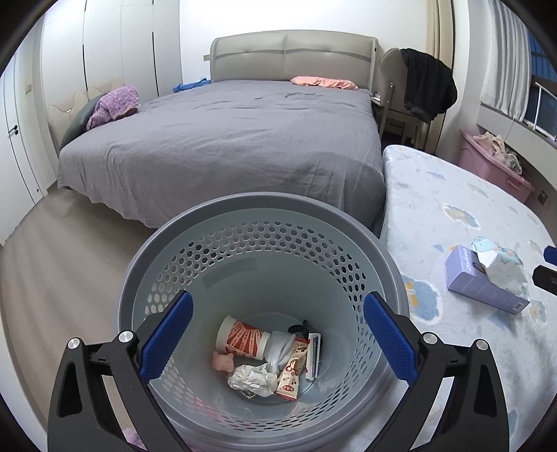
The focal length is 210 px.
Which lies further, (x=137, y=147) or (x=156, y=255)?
(x=137, y=147)

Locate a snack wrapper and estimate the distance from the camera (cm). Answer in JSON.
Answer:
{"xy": [291, 371], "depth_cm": 29.0}

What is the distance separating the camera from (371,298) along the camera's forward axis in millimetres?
99

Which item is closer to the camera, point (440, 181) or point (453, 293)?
point (453, 293)

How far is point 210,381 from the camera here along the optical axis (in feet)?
0.842

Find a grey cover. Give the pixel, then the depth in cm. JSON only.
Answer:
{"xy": [226, 138], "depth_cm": 38.9}

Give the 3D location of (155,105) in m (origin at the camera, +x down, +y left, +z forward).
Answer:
(-0.851, 0.824, 1.062)

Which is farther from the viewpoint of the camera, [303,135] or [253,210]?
[303,135]

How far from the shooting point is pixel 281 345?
13.39 inches

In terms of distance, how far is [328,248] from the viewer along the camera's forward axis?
0.837ft

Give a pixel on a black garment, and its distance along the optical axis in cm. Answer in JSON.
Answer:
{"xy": [424, 83], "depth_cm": 82.2}

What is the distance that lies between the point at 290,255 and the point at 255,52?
8.035 ft

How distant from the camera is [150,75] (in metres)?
1.747

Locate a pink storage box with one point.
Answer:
(494, 166)

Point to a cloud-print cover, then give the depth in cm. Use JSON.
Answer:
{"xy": [453, 209], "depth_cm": 28.5}

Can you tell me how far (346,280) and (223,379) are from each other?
24.7cm

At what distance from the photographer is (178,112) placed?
2.173 ft

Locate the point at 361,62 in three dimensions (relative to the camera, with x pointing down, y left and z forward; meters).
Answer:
(-1.633, -0.788, 1.448)

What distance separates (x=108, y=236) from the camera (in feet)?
2.829

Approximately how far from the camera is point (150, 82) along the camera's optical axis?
5.914ft

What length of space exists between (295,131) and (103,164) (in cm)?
66.3

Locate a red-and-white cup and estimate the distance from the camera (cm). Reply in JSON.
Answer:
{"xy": [240, 339], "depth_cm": 31.9}

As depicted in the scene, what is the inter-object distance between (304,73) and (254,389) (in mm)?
2374
